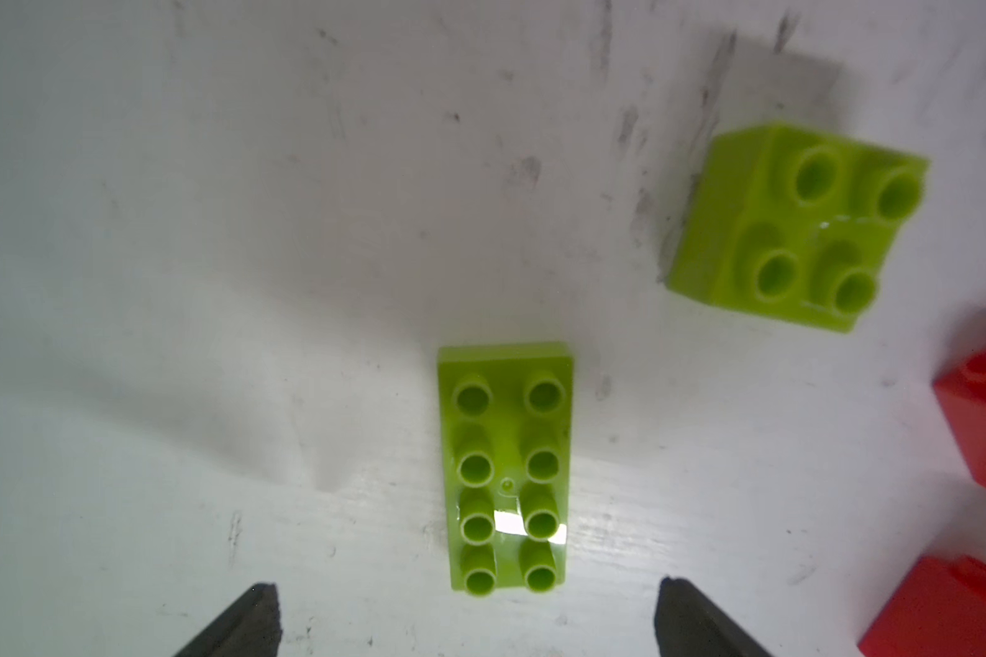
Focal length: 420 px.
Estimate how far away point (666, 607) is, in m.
0.094
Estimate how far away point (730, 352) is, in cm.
10.7
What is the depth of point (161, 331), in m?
0.100
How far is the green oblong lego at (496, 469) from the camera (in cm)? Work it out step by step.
Real size ~ 3.0 cm
Edges: (444, 472), (570, 466)
Size in pixels = sqrt((570 - 444)**2 + (472 - 466)**2) = 126 px
Distance = focal length * real size / size in pixels = 420 * 3.0 / 126 = 10.0 cm
